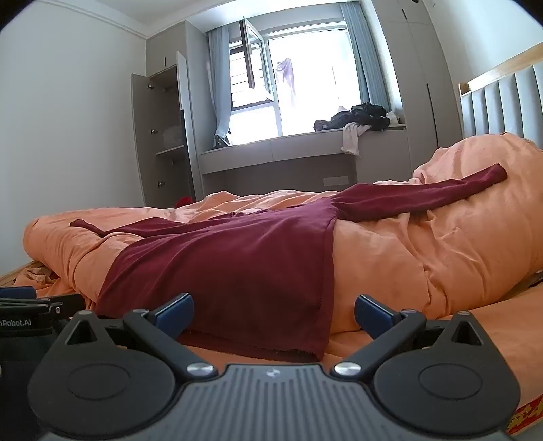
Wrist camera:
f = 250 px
I'd like to know the distance between the spot at (148, 129) and the spot at (279, 27). Use m. A rough figure will do. Around 1.8 metres
the depth at the spot at (279, 27)? Use m. A rough figure will do. Around 2.1 metres
Which is closest to the camera between the spot at (74, 185) and the spot at (157, 153)? The spot at (74, 185)
What's the camera depth reading for the spot at (178, 71)? Use m. A rough figure will do. Around 1.8 metres
distance camera the spot at (273, 219)
Use m. A rough figure will do. Around 0.5 metres
Find the distance between the spot at (205, 89) and the camera. Use m. A rough figure will do. Around 2.2 metres
